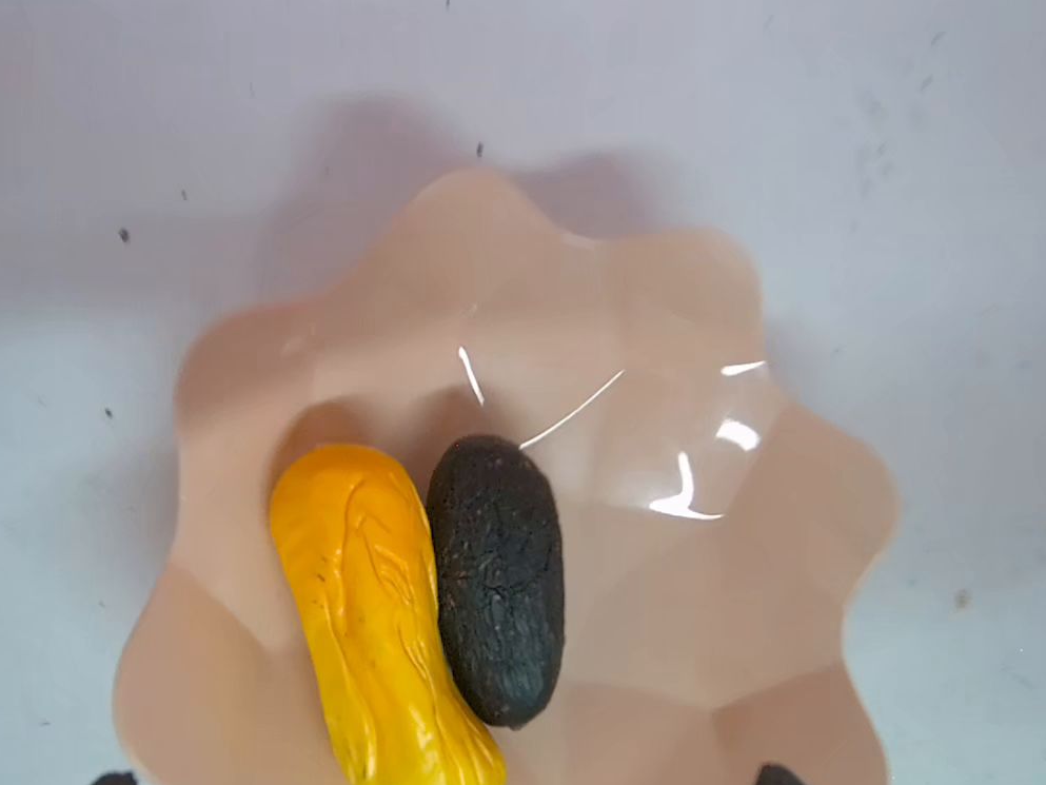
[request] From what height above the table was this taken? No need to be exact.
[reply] 28 cm
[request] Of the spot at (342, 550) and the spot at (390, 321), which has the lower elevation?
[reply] the spot at (390, 321)
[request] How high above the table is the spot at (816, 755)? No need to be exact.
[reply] 5 cm
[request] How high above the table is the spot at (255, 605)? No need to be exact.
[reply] 3 cm
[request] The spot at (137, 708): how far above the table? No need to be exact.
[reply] 7 cm
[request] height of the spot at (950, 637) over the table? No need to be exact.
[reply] 0 cm
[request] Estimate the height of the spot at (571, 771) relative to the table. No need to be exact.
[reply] 2 cm
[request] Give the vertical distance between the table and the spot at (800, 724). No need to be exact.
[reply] 5 cm
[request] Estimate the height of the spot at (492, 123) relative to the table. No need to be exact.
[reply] 0 cm
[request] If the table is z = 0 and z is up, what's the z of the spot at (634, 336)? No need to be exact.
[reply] 4 cm
